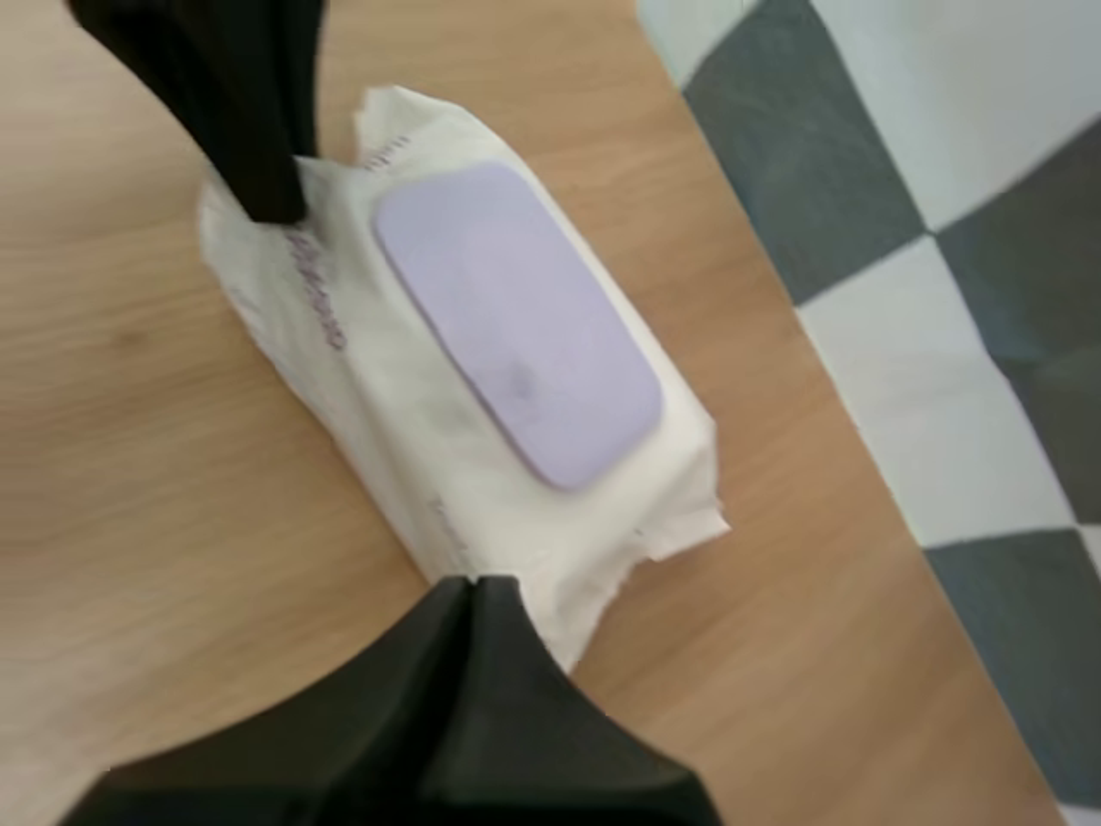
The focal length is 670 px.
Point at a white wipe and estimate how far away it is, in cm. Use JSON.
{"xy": [315, 291], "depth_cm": 21.1}
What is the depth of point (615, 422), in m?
0.23
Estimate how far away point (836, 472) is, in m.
0.37
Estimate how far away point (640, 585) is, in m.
0.30
